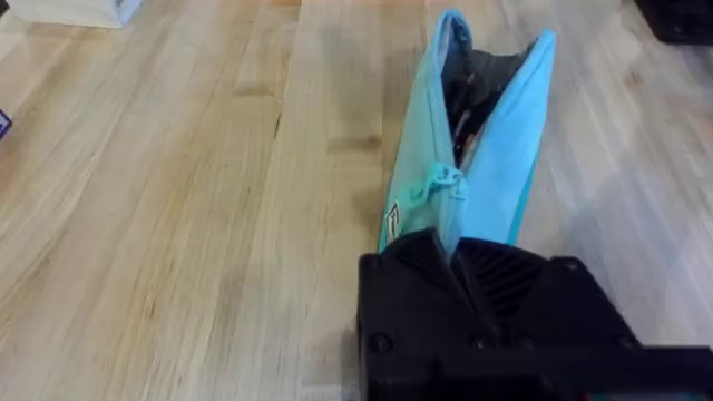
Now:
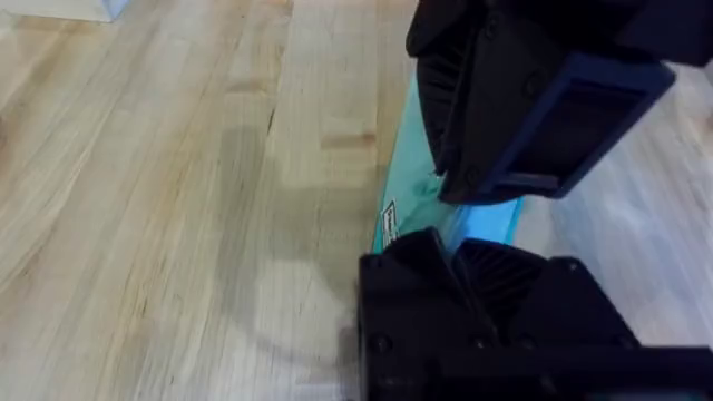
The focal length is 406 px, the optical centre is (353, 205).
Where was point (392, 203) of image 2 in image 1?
[395, 205]
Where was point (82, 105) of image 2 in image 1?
[93, 109]
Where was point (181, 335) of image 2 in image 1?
[188, 337]
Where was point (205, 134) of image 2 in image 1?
[213, 138]
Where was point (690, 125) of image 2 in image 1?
[696, 128]
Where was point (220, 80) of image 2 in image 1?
[227, 85]
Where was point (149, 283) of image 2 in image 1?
[158, 285]
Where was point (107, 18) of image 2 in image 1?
[117, 24]
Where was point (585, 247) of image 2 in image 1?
[591, 251]
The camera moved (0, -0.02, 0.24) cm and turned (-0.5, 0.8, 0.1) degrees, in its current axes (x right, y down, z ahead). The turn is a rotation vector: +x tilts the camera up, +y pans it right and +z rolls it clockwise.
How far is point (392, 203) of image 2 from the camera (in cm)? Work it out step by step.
In image 1: (395, 205)
Lens distortion: small
Corrected for the turn = (395, 205) rotated by (0.5, -0.8, -0.1) degrees = (389, 201)
Shift in x = 389 - 392 = -3 px, too small to triangulate
Estimated depth ≈ 22.1 cm
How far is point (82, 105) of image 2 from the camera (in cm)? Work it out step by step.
In image 1: (93, 109)
Lens distortion: small
Corrected for the turn = (93, 109) rotated by (0.5, -0.8, -0.1) degrees = (84, 105)
Shift in x = 84 - 82 = 2 px, too small to triangulate
Estimated depth ≈ 35.2 cm
